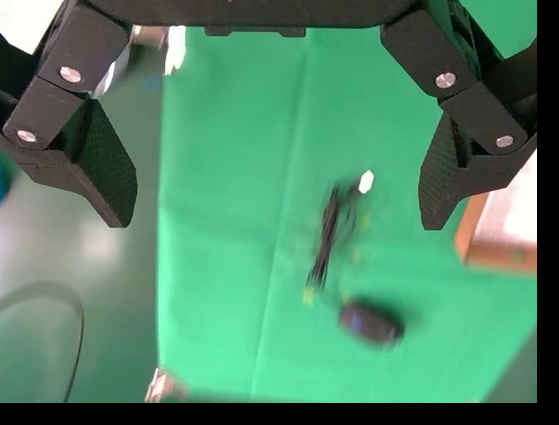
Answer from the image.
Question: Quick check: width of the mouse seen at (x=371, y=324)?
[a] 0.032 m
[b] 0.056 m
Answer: [b]

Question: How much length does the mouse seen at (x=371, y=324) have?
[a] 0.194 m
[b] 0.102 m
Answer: [b]

